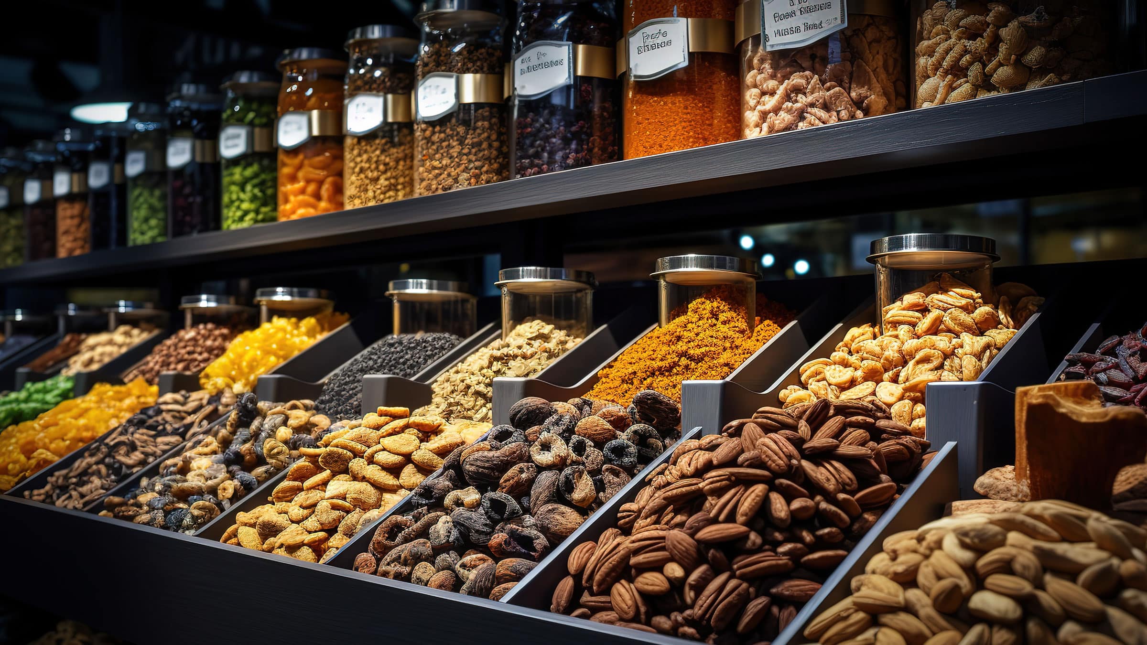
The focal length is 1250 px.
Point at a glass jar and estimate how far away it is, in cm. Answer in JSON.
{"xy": [380, 116], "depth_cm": 155.2}
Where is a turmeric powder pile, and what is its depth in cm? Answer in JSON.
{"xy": [691, 347], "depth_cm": 126.4}
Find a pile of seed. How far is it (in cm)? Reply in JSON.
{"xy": [380, 363], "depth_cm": 156.3}
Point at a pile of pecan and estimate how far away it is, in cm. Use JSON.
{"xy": [743, 523], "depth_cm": 91.2}
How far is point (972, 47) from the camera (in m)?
1.060
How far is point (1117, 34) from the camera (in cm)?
102.6
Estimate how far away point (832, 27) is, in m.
1.125
